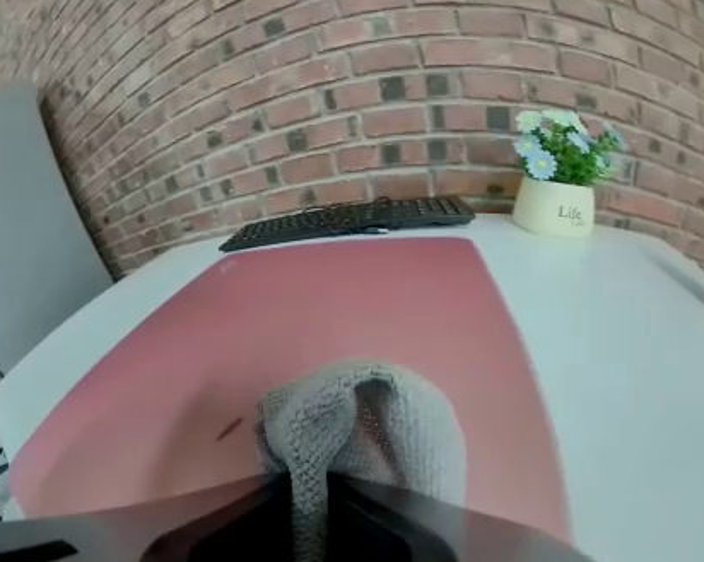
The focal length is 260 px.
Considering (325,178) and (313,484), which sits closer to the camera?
(313,484)

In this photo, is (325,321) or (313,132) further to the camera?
(313,132)

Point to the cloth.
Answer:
(363,429)

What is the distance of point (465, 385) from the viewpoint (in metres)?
0.138

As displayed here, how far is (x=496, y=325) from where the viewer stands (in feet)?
0.606

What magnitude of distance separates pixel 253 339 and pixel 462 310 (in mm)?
173

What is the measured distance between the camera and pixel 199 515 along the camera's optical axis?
0.147ft

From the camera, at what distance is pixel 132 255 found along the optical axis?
716 mm

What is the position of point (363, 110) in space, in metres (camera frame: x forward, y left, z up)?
(0.462, -0.028, 0.318)

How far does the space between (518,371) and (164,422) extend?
0.766 ft

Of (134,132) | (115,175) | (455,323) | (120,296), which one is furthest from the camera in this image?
(115,175)

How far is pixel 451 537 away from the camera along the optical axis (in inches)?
1.71

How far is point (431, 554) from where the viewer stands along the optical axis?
0.038 metres

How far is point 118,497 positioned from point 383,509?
0.501 ft

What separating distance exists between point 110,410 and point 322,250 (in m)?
0.317

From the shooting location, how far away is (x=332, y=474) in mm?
80

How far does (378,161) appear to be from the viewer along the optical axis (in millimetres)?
501

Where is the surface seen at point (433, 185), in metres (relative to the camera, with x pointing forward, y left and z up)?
(0.503, -0.157, 0.187)
